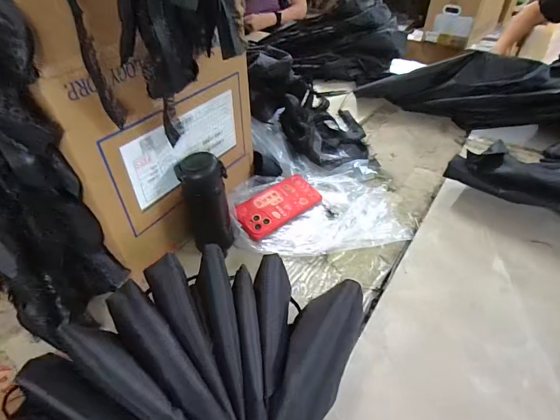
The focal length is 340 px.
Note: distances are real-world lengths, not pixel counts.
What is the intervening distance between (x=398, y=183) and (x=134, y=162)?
0.50m

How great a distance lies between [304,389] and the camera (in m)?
0.21

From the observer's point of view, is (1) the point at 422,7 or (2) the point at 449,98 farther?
(1) the point at 422,7

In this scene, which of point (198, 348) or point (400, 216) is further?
point (400, 216)

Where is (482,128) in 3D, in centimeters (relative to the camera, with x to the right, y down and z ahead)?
(49.1, -19.6, 83.2)

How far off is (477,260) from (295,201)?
0.30 metres

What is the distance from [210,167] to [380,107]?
2.051ft

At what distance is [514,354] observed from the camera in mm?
421

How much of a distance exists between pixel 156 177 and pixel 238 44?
0.672 ft

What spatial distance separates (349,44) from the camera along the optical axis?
3.232ft

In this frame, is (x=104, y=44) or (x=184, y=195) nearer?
(x=104, y=44)

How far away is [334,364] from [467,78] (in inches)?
31.59

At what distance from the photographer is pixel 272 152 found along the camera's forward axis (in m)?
0.67

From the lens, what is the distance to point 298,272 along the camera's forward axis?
0.53 m

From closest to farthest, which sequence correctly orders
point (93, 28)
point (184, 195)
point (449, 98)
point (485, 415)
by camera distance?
point (93, 28)
point (485, 415)
point (184, 195)
point (449, 98)

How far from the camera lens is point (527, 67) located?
2.484 feet

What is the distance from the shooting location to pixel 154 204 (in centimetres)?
48.2

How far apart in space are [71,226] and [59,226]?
0.050 ft

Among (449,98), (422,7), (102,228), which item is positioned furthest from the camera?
(422,7)

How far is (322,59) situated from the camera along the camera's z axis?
1.01 m

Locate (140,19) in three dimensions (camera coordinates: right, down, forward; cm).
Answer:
(-13.4, -18.4, 32.6)

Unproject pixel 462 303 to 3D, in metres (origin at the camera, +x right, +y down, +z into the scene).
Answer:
(0.252, 0.130, 0.477)

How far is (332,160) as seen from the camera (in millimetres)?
715
